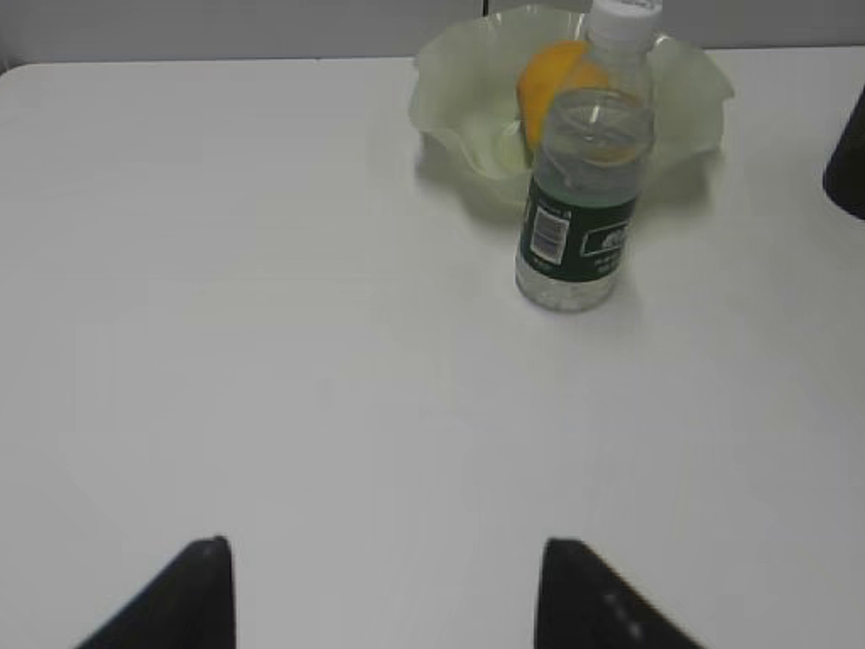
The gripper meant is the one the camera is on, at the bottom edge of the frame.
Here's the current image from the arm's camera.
If I want the fingers aimed exactly at the bottle located at (592,159), how do I shift them without going forward? Round it. Reply in plain English.
Shift it 11 centimetres to the right and 3 centimetres up.

After going 55 centimetres forward, am I still short of the bottle located at (592,159)? Reply YES or NO.
NO

